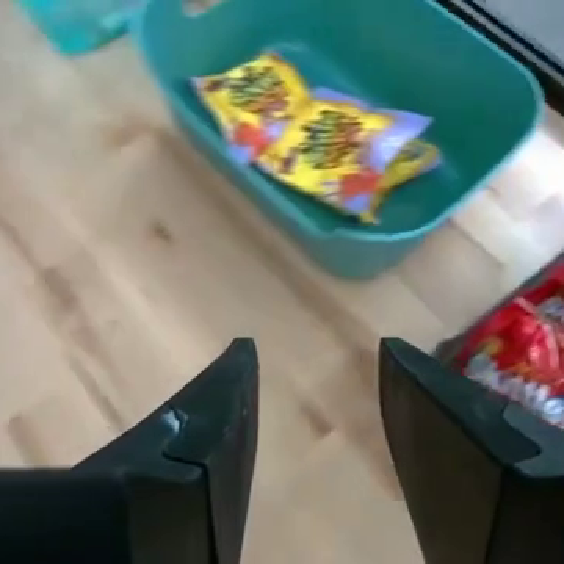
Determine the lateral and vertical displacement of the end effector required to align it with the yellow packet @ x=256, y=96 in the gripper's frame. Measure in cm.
left: 3 centimeters, then up: 5 centimeters
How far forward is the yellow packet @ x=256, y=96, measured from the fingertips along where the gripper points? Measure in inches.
10 inches
